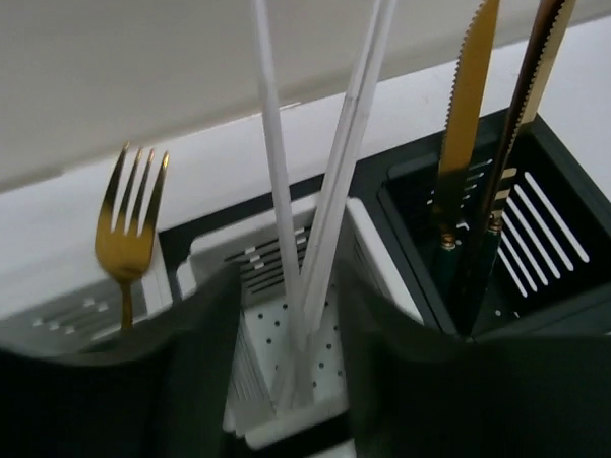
Input: Which of the image's two halves, right or left, should you print if you want the part of the black slotted holder at pixel 575,246 in the print?
A) right
B) left
Output: A
Input: Would the horizontal pixel coordinate of the centre be smaller than that of the gold fork at pixel 125,251?
A) yes
B) no
Output: B
Input: If this image were projected onto a see-through screen, is the black slotted holder at pixel 575,246 on the right or left for viewers behind the screen?
A) left
B) right
Output: A
Input: If you push the pale holder at pixel 68,317 toward the centre of the photo, on which side of it are you, left or right?
A) left
B) right
Output: A
